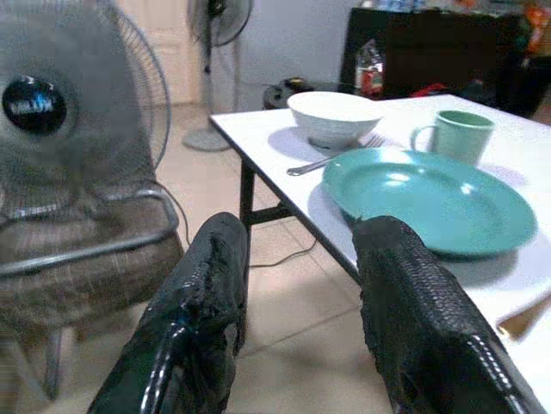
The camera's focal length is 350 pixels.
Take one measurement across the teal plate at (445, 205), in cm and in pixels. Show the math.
Actual span ≈ 23.1 cm
Edge pixels: (332, 160), (530, 240)
Span in the image = sqrt((530 - 332)^2 + (240 - 160)^2) = 214 px
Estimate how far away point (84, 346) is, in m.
0.933
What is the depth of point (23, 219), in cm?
75.7
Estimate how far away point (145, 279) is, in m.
0.716
